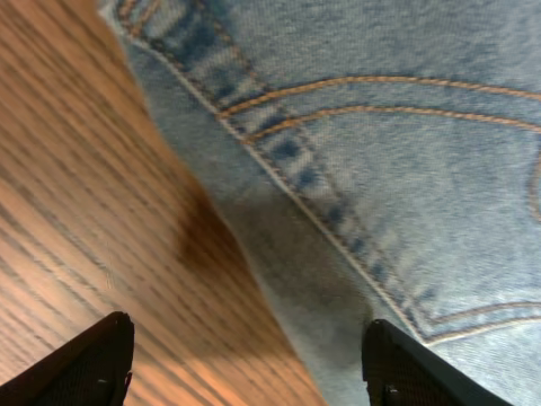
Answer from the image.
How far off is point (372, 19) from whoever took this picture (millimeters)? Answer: Close to 109mm.
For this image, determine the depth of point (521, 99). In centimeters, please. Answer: That's 12.1cm.
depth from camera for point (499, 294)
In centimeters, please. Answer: Approximately 13.8cm.
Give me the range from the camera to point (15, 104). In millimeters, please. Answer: Estimated at 102mm.
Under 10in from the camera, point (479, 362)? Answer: yes
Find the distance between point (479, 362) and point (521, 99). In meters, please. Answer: Roughly 0.097m.
